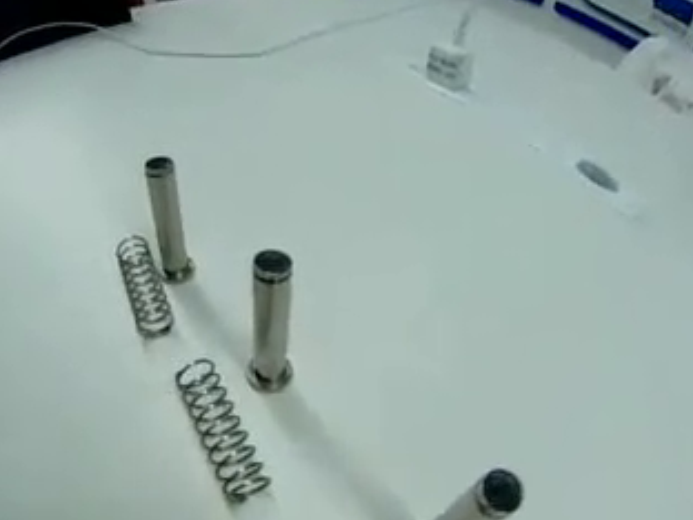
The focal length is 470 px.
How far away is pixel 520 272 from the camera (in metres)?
0.238

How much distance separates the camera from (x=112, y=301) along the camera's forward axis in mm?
186

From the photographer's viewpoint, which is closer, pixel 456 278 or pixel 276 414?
pixel 276 414

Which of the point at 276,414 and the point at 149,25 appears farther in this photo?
the point at 149,25

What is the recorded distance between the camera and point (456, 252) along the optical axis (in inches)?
9.48

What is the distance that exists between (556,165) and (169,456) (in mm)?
341

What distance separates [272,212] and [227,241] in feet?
0.105

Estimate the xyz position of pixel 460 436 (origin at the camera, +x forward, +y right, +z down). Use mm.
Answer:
(162, 45, 63)

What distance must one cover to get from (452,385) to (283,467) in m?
0.075

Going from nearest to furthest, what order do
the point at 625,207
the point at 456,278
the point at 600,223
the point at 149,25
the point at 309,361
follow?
the point at 309,361 → the point at 456,278 → the point at 600,223 → the point at 625,207 → the point at 149,25

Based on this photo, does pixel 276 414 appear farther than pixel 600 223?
No

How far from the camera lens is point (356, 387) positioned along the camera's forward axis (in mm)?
172

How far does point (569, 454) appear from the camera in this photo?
16.3cm

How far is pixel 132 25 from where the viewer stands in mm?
547

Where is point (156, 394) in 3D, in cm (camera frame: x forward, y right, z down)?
(15.6, -6.9, 4.9)

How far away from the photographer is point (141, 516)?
121mm

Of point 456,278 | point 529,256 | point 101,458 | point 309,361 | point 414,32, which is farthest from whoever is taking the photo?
point 414,32

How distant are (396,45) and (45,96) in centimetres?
38.7

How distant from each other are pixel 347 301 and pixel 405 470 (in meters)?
0.079

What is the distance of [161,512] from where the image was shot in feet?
0.406

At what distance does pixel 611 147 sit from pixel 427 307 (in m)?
0.347

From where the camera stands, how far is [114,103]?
339 millimetres

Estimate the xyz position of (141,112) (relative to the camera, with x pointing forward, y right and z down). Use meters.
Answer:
(0.327, -0.153, -0.121)
